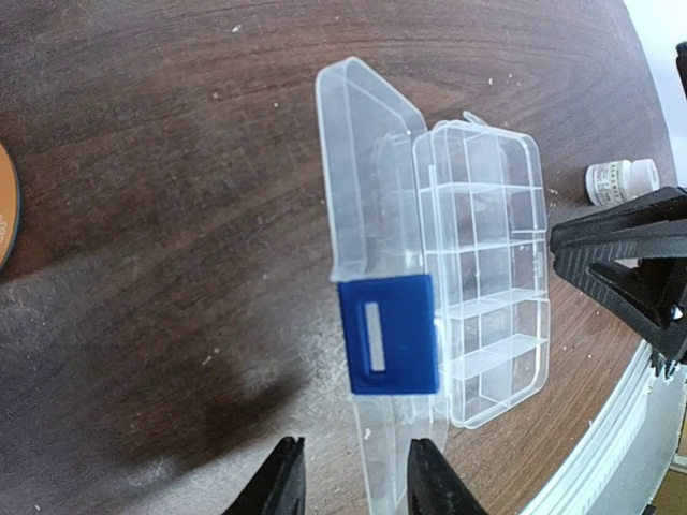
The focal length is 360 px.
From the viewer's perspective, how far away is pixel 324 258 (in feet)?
0.409

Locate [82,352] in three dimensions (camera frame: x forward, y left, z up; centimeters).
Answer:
(8.7, 8.3, -2.6)

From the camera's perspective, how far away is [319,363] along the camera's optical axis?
12.5 centimetres

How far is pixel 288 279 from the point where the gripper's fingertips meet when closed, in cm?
6.0

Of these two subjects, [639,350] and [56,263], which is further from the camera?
[639,350]

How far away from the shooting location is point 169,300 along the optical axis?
0.101 m

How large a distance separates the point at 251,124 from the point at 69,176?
2.44 inches

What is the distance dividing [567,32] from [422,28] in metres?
0.178

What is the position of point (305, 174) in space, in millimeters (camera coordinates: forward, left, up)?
(121, 16, 32)

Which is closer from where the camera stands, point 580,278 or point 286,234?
point 286,234

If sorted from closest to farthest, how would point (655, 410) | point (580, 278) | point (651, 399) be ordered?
point (580, 278), point (651, 399), point (655, 410)

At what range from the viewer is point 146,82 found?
3.66 inches

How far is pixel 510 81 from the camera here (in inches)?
6.85

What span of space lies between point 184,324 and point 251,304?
23 millimetres

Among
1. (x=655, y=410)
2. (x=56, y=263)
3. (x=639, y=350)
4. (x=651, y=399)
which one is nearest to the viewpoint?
(x=56, y=263)

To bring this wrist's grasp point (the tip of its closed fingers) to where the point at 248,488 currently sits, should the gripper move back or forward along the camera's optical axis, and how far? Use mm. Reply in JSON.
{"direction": "back", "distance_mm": 27}

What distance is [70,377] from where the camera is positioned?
8.5 centimetres

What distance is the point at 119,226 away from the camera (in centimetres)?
9.3

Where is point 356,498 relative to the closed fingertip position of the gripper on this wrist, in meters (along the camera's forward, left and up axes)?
(0.041, -0.001, -0.046)

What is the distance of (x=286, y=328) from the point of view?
0.390 ft

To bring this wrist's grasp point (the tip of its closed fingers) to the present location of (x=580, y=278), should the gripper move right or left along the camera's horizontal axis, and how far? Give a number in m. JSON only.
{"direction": "right", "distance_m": 0.102}

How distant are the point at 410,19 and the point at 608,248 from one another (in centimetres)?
13.6

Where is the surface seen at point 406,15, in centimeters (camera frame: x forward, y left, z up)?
(13.9, -2.5, 11.8)

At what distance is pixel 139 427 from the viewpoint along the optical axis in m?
0.095

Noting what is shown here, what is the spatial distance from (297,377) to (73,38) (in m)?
0.143

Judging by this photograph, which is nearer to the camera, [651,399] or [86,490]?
[86,490]

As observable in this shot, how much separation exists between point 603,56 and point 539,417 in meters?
0.333
